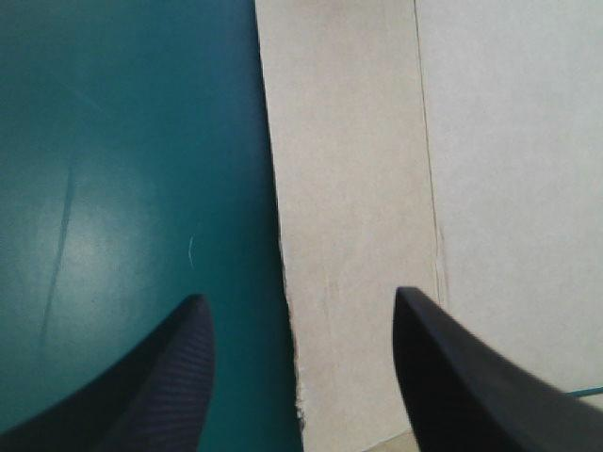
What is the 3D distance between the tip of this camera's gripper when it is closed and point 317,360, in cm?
16.7

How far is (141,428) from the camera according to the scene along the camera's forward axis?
70 millimetres

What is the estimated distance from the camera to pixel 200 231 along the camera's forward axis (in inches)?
10.59

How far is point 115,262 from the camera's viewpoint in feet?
0.880

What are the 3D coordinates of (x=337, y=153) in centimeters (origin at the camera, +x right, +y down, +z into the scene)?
(2.3, -2.8, 26.9)

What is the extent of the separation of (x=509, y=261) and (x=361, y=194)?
0.314 feet

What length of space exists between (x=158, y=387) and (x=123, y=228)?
0.670 feet

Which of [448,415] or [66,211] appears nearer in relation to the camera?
[448,415]

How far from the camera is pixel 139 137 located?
265 millimetres

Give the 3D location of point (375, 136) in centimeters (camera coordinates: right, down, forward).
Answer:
(4.5, -3.9, 26.9)

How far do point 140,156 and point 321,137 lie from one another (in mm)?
104

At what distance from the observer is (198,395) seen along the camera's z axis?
4.05 inches

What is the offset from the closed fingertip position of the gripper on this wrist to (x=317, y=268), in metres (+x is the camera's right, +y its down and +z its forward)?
(0.010, 0.007, 0.152)

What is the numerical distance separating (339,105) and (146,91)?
11.0 cm

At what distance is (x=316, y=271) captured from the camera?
27.2 cm

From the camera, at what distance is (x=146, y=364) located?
3.30 inches

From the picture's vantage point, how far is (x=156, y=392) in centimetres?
7.8

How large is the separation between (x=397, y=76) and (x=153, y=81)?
139mm

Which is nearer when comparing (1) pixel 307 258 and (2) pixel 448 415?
(2) pixel 448 415

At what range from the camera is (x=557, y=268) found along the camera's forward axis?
10.91 inches

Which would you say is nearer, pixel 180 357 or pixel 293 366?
pixel 180 357

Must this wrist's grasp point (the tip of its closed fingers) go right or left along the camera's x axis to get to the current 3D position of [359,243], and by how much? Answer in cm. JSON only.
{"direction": "right", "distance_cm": 3.4}

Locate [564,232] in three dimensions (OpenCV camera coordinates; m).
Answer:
(0.156, 0.017, 0.276)

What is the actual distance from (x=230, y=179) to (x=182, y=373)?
18.3 centimetres

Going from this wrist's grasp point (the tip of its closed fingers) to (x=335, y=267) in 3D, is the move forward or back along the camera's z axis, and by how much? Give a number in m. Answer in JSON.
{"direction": "forward", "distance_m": 0.153}
